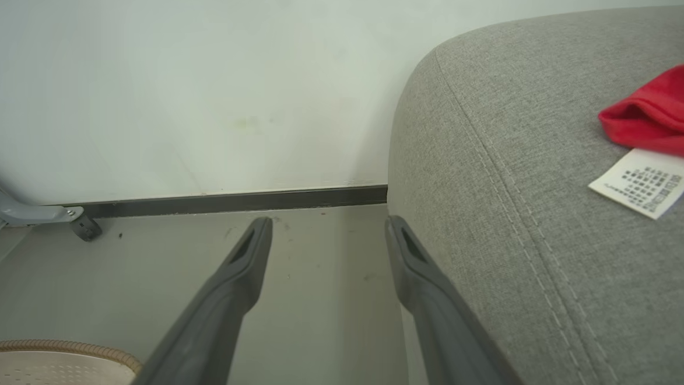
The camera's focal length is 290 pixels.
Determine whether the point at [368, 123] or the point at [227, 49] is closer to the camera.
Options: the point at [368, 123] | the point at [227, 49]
the point at [227, 49]
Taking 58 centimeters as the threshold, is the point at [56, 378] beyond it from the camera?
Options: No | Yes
No
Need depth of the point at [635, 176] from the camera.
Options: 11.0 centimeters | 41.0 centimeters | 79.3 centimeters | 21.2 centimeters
11.0 centimeters
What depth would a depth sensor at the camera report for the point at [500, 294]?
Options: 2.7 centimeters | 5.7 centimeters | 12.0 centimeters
12.0 centimeters
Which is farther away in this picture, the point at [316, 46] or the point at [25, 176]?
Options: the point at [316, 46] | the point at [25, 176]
the point at [25, 176]
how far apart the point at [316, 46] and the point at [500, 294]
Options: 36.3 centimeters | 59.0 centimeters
36.3 centimeters
